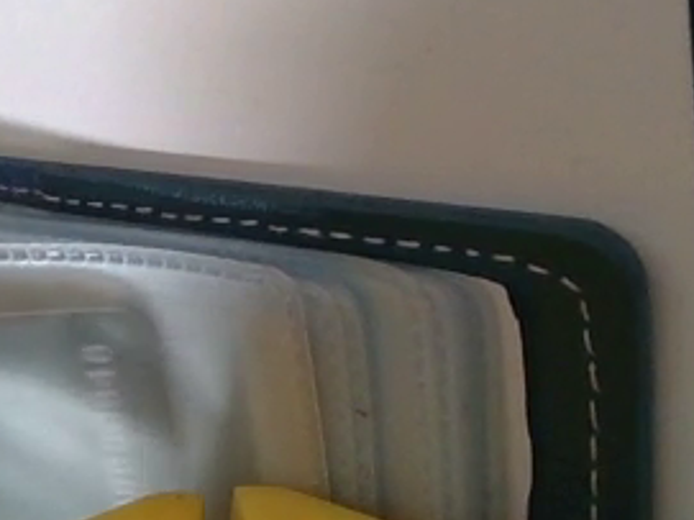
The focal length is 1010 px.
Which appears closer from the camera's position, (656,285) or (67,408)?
(656,285)

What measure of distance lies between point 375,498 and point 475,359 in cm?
1.7

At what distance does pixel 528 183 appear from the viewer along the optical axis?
7.6 cm

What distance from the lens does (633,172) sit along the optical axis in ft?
0.236

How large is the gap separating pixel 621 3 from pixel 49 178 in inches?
2.29

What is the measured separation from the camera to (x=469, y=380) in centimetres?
8.3

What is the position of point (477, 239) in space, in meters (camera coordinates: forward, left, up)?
(0.078, -0.010, 0.002)

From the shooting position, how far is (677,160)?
70 mm

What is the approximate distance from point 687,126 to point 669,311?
14mm

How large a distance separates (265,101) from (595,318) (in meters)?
0.031

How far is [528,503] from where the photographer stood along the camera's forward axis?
0.085 meters

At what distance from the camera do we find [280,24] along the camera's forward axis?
0.266 feet

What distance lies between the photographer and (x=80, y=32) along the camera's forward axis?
0.092 metres

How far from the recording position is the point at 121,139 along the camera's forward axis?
9.5cm

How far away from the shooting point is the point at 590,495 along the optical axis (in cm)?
8.2

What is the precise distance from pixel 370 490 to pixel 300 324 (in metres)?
0.016

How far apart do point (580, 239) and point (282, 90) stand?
0.087 ft

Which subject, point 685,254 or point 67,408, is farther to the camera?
point 67,408

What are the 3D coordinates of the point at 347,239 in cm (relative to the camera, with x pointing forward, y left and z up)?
(8.4, 0.0, 0.2)

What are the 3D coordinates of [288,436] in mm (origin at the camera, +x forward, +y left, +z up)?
(91, 5, -15)
